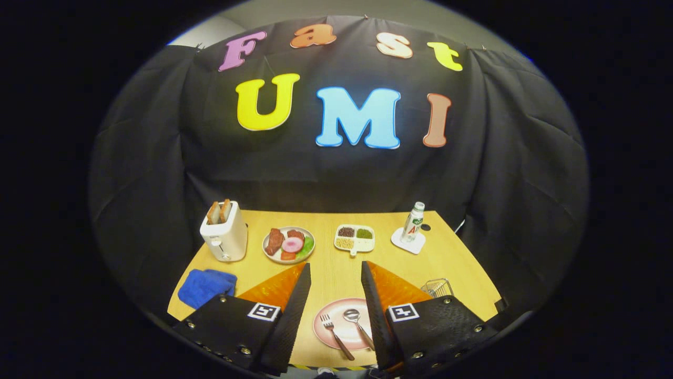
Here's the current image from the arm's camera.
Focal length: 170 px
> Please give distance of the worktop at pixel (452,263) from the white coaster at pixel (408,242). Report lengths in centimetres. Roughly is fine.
23cm
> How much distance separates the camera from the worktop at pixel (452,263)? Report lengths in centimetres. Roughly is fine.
55cm
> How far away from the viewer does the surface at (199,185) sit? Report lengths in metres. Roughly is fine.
0.73m
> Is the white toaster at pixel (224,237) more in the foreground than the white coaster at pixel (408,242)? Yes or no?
yes
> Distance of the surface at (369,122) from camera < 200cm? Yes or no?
yes
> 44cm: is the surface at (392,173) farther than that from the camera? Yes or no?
yes
